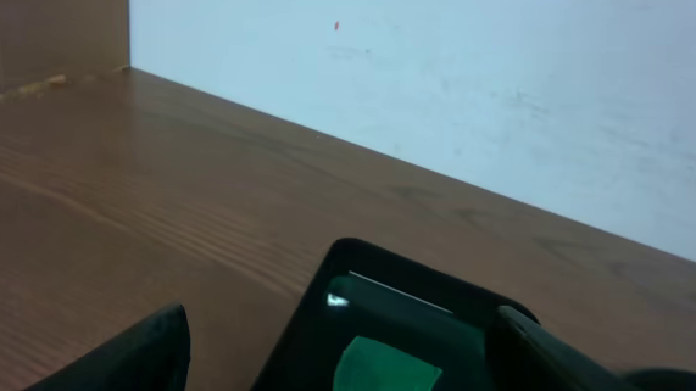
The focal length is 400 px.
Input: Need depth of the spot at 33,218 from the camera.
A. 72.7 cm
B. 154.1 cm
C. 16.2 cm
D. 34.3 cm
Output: D
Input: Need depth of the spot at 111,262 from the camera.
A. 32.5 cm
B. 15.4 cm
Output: A
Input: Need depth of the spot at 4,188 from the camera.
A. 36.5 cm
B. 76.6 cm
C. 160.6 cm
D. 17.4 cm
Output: A
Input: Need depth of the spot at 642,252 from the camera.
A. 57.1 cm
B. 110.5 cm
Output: A
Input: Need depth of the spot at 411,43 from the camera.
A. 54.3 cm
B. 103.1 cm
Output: A
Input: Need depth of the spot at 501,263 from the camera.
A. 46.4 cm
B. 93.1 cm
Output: A
